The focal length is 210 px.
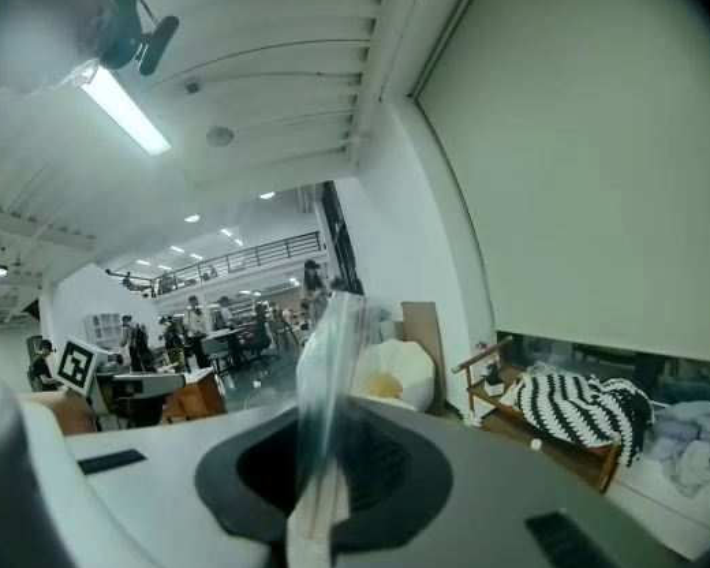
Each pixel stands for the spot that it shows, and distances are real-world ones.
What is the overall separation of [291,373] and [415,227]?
2542mm

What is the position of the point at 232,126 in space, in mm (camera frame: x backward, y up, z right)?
(-1434, 1433, -1051)

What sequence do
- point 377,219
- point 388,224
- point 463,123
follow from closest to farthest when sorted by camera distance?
point 463,123 → point 388,224 → point 377,219

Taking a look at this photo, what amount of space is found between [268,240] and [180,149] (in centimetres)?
289.0

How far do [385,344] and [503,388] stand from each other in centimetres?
139.8

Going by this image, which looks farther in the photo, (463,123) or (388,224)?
(388,224)

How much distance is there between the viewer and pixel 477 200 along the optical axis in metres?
1.196

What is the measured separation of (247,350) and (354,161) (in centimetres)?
355.6

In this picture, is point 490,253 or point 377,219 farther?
point 377,219

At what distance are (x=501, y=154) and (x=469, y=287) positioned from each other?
0.807 meters

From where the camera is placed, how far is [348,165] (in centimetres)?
239.2

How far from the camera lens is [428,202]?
1.375 meters

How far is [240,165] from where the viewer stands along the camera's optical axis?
198.8 centimetres

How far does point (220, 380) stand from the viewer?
2.868m

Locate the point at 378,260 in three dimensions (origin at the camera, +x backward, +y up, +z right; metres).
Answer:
(-2.610, 0.301, 0.301)

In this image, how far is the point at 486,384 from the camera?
0.802 m

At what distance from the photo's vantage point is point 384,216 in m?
2.126

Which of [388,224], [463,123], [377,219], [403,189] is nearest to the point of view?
[463,123]

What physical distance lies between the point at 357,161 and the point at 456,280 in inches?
74.17

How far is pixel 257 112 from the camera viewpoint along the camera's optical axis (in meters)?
1.400

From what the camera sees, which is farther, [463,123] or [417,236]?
[417,236]

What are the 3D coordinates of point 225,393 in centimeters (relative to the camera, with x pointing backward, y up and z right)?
(-233.1, -151.7, -177.3)

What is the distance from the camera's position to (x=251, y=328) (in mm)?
3511
